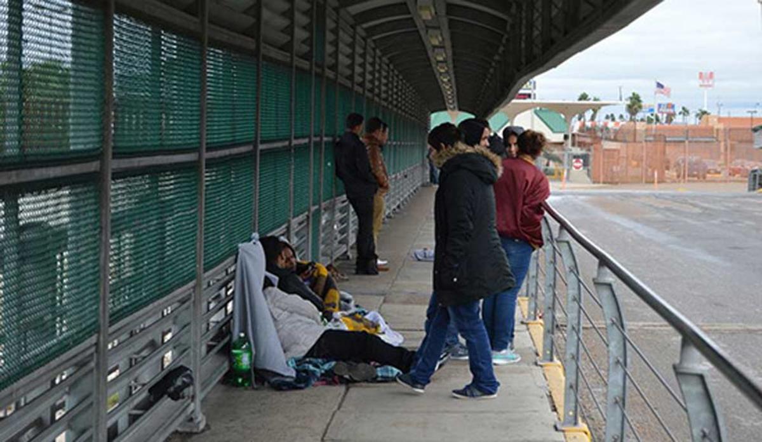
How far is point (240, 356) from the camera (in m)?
6.375
